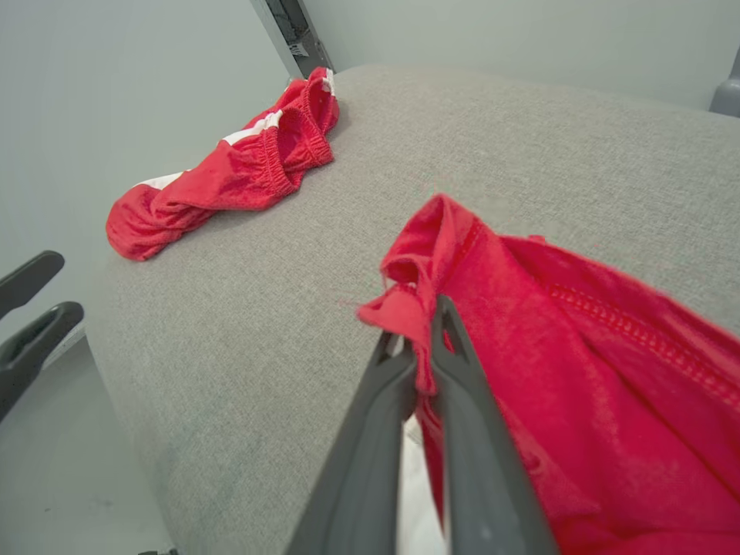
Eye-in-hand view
(1) Estimate how far from the lens the point at (599, 191) is.
Solution: Close to 25.3 cm.
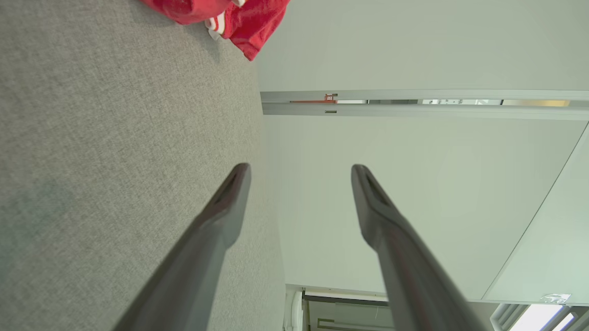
(2) Estimate how far from the lens the point at (144, 124) is.
Solution: Close to 16.3 cm.
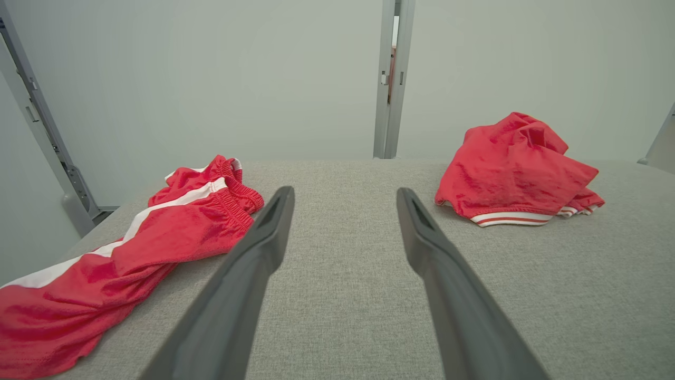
(3) Estimate how far from the lens the point at (92, 240) is.
Solution: Close to 32.3 cm.
